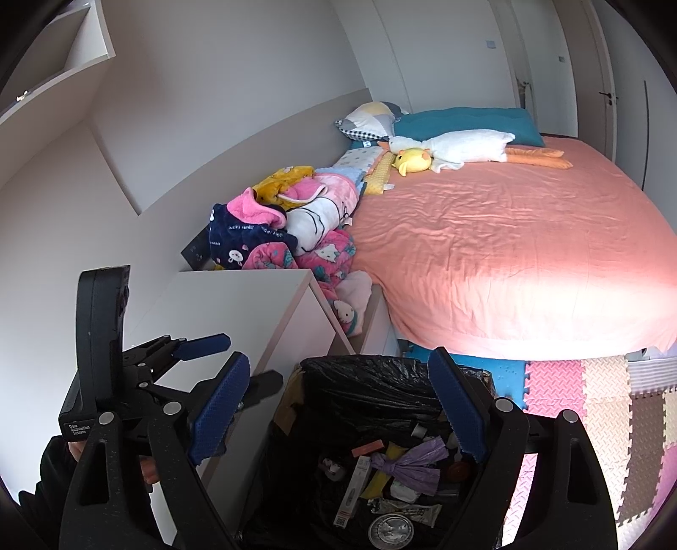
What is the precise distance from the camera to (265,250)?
63.1 cm

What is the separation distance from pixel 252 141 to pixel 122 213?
24.69 inches

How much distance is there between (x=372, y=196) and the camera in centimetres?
120.2

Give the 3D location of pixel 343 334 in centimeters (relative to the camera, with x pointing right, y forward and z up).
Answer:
(0.8, 59.5, -11.6)

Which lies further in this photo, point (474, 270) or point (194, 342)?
point (474, 270)

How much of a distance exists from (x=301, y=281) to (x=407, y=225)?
63.6cm

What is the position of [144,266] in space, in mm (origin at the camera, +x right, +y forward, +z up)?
(-554, 579, 51)

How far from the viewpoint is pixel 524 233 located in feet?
2.36

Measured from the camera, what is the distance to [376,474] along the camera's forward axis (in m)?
0.41

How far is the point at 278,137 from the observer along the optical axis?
1063mm

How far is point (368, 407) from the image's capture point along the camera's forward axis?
45.7 centimetres

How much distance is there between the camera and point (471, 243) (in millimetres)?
784

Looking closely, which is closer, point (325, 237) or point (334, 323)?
point (334, 323)

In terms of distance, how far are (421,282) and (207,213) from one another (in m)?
0.74

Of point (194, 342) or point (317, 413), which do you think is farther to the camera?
point (317, 413)

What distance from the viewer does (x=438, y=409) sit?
1.386ft

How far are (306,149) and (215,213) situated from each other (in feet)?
2.65
